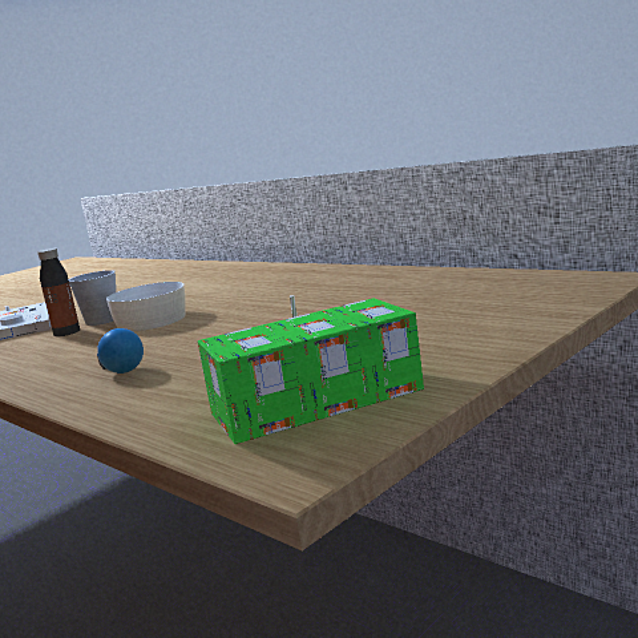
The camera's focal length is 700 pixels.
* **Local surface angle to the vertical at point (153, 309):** 6°
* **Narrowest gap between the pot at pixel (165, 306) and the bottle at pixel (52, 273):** 6.0 cm
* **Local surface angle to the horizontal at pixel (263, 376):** 90°
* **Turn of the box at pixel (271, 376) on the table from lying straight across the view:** 22°
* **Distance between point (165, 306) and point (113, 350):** 24.4 cm
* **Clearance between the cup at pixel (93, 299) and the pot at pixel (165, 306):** 1.6 cm
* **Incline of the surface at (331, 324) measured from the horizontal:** 0°
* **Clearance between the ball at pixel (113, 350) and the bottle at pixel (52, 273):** 26.6 cm
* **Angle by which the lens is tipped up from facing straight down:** 75°
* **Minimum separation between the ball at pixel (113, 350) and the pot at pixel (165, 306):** 17.5 cm
